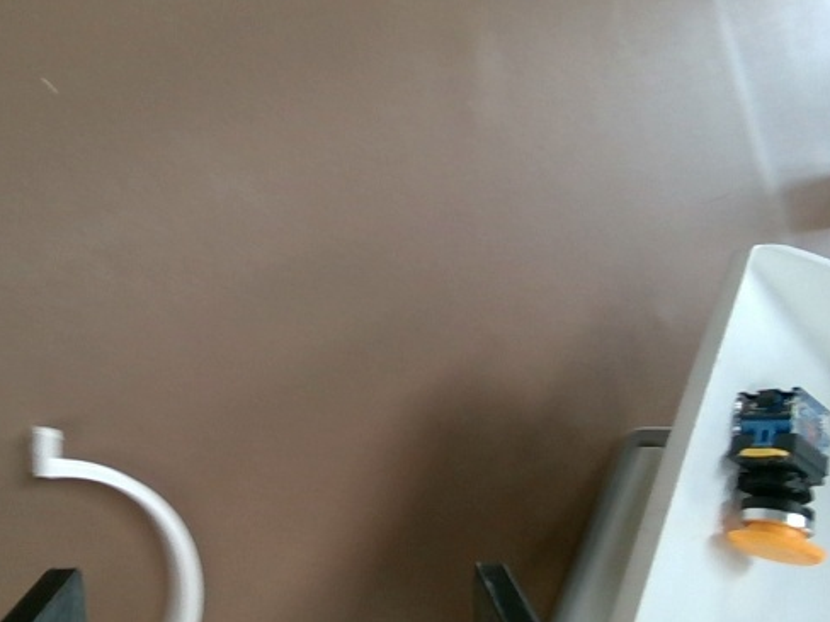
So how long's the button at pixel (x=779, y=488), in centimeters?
9.2 centimeters
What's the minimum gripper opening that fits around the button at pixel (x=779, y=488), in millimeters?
51 millimeters
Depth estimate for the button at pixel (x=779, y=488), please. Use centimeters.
34.3 centimeters
